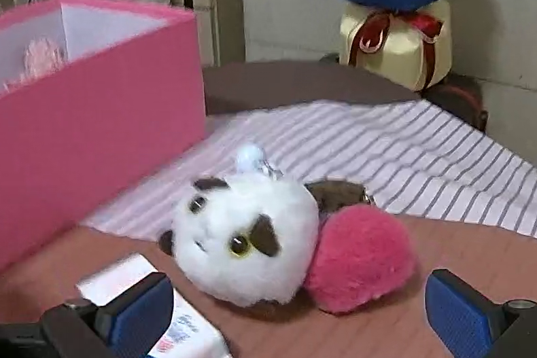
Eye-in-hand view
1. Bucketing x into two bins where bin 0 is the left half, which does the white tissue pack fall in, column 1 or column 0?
column 0
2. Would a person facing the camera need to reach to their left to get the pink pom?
yes
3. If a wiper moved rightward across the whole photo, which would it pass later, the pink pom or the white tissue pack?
the pink pom
